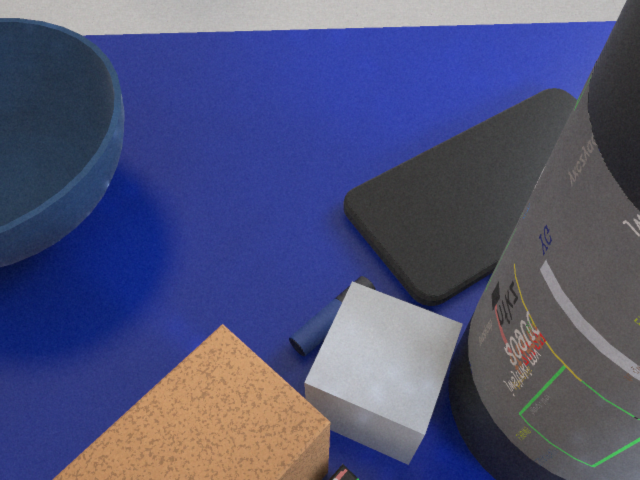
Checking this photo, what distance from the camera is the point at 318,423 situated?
0.555ft

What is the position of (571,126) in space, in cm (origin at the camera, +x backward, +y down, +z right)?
(-12.9, -2.5, 5.5)

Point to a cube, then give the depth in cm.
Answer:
(381, 371), 20.4 cm

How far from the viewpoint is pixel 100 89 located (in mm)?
290

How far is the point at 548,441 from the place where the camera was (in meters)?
0.175

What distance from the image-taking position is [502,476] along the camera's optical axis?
0.219 meters

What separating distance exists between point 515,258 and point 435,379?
6.1 centimetres

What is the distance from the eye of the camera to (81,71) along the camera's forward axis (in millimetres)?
295

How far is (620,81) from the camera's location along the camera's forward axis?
10.4cm

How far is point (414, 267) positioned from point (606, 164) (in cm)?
16.1

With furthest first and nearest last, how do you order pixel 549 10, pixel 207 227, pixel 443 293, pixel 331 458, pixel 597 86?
pixel 549 10 > pixel 207 227 > pixel 443 293 > pixel 331 458 > pixel 597 86

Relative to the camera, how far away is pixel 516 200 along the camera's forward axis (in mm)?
289

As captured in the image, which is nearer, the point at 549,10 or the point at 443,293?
the point at 443,293

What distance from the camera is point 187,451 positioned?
16.5cm

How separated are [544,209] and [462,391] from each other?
0.342 feet

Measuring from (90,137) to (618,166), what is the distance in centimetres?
26.6

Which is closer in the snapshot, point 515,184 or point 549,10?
point 515,184

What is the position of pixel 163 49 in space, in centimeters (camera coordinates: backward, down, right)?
(-36.4, -11.8, -9.7)
